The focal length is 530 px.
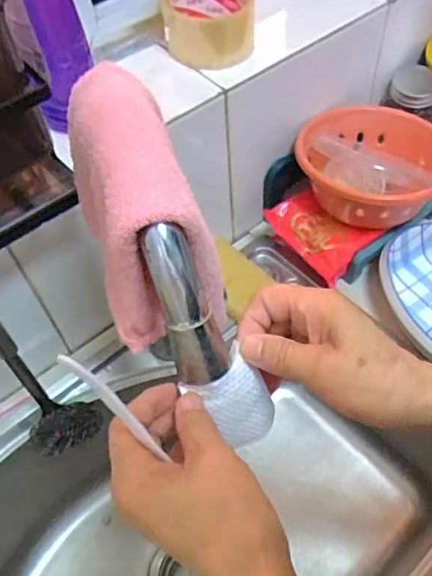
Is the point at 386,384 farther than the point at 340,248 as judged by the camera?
No

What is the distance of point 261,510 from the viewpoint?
0.238 metres

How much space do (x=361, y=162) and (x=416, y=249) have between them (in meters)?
0.141

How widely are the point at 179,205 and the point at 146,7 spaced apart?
409 mm

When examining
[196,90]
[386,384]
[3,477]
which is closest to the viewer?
[386,384]

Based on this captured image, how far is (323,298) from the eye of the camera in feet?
0.947

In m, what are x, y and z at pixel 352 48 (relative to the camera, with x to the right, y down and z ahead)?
(0.163, -0.275, 0.653)

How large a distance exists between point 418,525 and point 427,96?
1.784ft

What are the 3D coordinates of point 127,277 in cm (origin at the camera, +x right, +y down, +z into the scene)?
(-4.7, -0.4, 30.1)

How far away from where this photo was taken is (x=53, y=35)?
1.511 feet

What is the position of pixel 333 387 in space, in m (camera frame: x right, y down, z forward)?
(0.063, 0.053, 0.272)

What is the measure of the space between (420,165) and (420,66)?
14.0 cm

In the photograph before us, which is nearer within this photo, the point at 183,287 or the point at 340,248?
the point at 183,287

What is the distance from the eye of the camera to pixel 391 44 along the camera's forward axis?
0.722 meters

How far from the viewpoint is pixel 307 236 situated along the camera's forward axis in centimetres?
62.7

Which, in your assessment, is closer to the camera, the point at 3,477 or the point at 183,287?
the point at 183,287

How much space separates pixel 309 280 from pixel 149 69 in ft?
0.937

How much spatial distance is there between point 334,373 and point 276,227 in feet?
1.317

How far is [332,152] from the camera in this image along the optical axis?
60.1 centimetres

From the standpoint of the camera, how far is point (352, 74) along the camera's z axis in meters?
0.700

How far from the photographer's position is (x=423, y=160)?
657 mm

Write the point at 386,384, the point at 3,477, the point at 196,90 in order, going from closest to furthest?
the point at 386,384, the point at 196,90, the point at 3,477

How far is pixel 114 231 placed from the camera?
27.7cm
